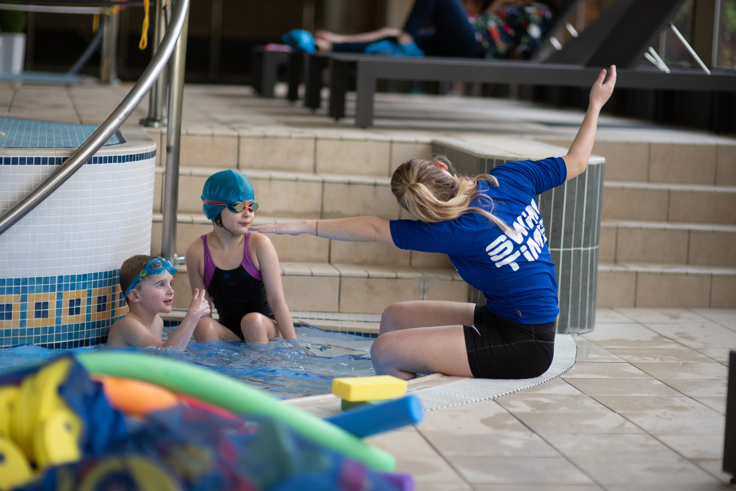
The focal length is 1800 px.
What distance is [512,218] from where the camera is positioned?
630cm

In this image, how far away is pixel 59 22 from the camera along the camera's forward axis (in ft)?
84.5

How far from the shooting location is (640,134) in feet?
38.5

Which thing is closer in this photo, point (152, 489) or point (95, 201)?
point (152, 489)

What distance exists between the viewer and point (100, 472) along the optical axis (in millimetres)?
3153

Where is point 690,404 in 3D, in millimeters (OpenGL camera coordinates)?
(1103, -545, -6160)

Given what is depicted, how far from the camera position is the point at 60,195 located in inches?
274

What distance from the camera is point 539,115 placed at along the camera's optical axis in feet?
51.3

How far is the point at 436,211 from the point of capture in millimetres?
6005

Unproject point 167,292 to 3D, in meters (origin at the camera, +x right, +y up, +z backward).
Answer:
(-0.78, -0.18, -7.07)

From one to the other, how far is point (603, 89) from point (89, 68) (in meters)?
20.3

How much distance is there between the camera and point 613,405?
19.9 ft

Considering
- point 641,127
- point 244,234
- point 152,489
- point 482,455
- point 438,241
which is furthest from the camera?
point 641,127

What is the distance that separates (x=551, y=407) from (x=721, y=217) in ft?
14.8

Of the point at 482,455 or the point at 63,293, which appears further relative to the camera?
the point at 63,293

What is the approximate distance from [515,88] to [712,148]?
10445mm

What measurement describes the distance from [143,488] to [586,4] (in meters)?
15.8

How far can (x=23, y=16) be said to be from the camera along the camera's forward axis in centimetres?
1904

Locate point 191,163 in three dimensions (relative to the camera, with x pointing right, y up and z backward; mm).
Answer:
(-960, 445, -9820)

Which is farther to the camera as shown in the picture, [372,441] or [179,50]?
[179,50]

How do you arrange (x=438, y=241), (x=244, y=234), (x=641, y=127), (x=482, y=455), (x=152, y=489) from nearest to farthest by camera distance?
(x=152, y=489) → (x=482, y=455) → (x=438, y=241) → (x=244, y=234) → (x=641, y=127)

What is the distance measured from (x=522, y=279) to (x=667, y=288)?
9.88 ft

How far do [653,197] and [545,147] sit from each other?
122cm
